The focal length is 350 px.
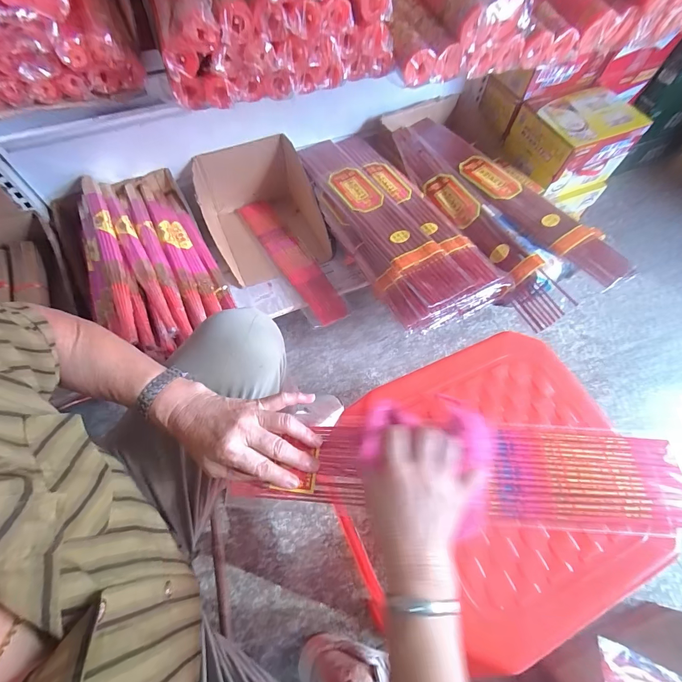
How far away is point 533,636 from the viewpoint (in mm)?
312

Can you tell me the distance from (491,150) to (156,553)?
1.370 meters

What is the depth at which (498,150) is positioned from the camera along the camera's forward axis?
3.734 feet

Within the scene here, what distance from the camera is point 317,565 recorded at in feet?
2.329

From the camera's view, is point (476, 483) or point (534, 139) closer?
point (476, 483)

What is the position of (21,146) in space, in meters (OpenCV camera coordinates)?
(-0.641, -0.391, 0.695)

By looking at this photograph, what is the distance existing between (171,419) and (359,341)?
2.187 ft

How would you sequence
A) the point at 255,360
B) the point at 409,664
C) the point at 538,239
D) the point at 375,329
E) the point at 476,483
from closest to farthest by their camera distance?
1. the point at 409,664
2. the point at 476,483
3. the point at 255,360
4. the point at 538,239
5. the point at 375,329

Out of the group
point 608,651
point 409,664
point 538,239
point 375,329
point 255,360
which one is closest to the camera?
point 409,664

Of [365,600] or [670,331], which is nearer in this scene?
[365,600]

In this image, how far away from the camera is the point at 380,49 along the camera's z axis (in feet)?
1.381

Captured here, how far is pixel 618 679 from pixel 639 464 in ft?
1.167

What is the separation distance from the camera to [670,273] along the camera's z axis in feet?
3.865

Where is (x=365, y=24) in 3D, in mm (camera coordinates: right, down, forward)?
(27, -355, 389)

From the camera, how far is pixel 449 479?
0.315 metres

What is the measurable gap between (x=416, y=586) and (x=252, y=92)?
0.526 m

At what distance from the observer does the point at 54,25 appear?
13.36 inches

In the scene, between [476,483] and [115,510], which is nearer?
[115,510]

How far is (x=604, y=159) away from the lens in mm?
1008

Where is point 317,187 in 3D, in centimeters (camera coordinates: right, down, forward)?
(-6.5, -41.7, 94.0)

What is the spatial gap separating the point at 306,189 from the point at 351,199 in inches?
7.34

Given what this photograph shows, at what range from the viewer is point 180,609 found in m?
0.306

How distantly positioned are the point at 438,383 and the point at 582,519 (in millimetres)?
196
